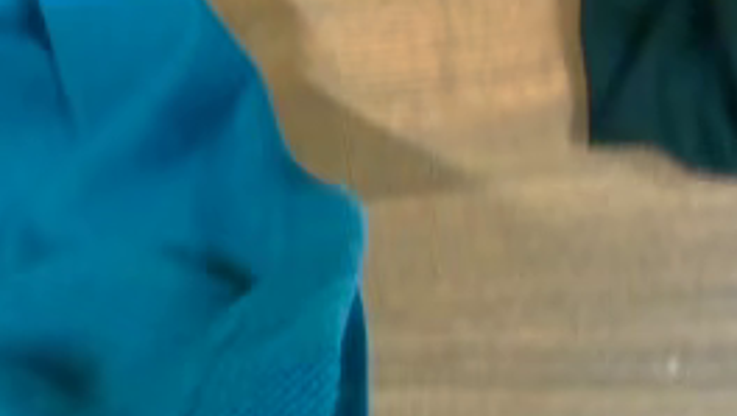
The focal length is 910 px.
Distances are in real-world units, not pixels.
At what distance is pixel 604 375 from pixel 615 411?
1.2 centimetres

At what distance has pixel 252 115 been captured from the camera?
323mm

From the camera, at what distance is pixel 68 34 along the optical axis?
1.063ft

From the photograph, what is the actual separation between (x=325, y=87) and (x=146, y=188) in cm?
7.6

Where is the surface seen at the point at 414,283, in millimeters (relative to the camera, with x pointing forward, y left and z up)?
(333, -15, -27)

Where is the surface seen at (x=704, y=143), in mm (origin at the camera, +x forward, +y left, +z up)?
(308, -99, 19)

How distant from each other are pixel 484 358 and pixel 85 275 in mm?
144

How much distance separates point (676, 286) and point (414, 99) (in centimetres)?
10.6

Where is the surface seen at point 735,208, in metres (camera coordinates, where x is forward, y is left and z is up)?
(0.323, -0.113, 0.000)

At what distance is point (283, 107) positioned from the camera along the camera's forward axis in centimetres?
34.4

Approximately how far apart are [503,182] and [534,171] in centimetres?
1.1

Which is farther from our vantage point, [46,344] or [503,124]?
[503,124]

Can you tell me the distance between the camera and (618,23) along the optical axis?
320 millimetres

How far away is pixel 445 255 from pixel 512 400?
0.05 m

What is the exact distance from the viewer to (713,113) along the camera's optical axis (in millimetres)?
305

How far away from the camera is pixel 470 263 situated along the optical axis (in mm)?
331

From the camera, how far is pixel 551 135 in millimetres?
332

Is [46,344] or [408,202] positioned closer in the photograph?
[46,344]

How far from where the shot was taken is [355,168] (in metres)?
0.34

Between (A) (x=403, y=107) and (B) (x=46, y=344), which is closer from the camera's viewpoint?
(B) (x=46, y=344)

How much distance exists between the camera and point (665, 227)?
325mm
